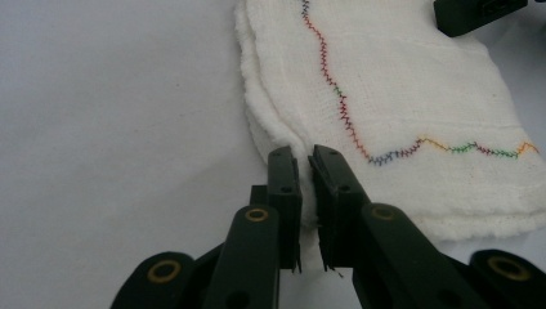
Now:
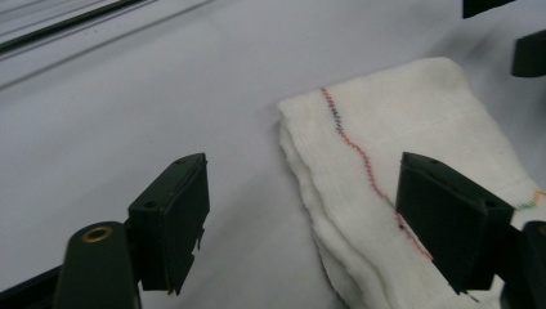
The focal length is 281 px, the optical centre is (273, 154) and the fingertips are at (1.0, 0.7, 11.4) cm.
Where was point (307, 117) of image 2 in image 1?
out of view
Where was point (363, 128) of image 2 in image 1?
[332, 18]
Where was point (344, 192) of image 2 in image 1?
[288, 66]
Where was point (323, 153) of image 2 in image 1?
[277, 26]
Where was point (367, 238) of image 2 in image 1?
[299, 115]
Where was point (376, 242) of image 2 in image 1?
[308, 122]
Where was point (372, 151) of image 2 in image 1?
[334, 39]
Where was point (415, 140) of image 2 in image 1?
[388, 47]
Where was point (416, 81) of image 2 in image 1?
out of view
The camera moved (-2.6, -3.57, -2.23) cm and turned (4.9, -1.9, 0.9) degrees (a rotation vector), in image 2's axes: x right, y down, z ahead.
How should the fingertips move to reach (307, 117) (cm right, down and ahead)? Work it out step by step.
Match in image 1: out of view, so can't triangulate
Estimated depth ≈ 16.0 cm
Right of the camera = (x − centre x) × depth ÷ focal length = (307 − 273) × 16.0 ÷ 281 = 1.9 cm
Down from the camera = (y − centre y) × depth ÷ focal length = (117 − 154) × 16.0 ÷ 281 = -2.1 cm
From the fingertips = (right, down, depth) − fingertips = (1.9, -2.1, 16.0) − (1.0, 0.7, 11.4) = (0.9, -2.8, 4.6) cm
Between the fingers? no
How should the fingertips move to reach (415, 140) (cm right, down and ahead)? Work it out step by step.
Match in image 1: (388, 47)
Lens distortion: small
Corrected for the turn = (388, 47) rotated by (-4.9, 1.9, -0.9) degrees = (394, 71)
Disparity in y = 71 − 140 = -69 px
Pixels from centre = 71 − 154 = -83 px
Depth = (focal length × move down − pixels from centre × move ahead) ÷ disparity = (281 × (-3.57) − (-83) × (-2.23)) ÷ (-69) = (-1003.17 − 185.09) ÷ (-69) = -1188.26 ÷ (-69) = 17.2 cm
Right of the camera = (x − centre x) × depth ÷ focal length = (415 − 273) × 17.2 ÷ 281 = 8.7 cm
Down from the camera = (y − centre y) × depth ÷ focal length = (140 − 154) × 17.2 ÷ 281 = -0.9 cm
From the fingertips = (right, down, depth) − fingertips = (8.7, -0.9, 17.2) − (1.0, 0.7, 11.4) = (7.7, -1.6, 5.8) cm
Between the fingers? no
